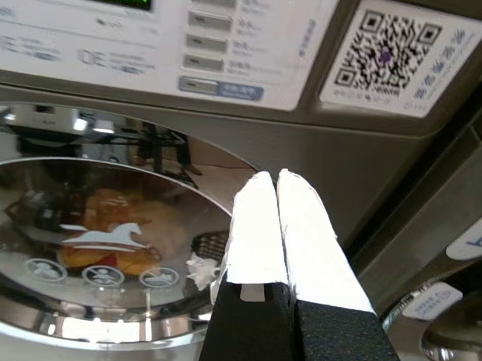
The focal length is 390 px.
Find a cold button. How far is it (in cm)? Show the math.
Location: (202, 20)
Edge pixels: (188, 17), (231, 24)
Apparent size = √((231 - 188)² + (24 - 17)²) = 44 px
Physical size ≈ 2.8 cm
Distance from the camera = focal length · physical size / apparent size = 390 · 2.8 / 44 = 24.8 cm
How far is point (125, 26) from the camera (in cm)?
25.0
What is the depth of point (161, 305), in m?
0.61
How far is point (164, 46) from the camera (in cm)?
26.2
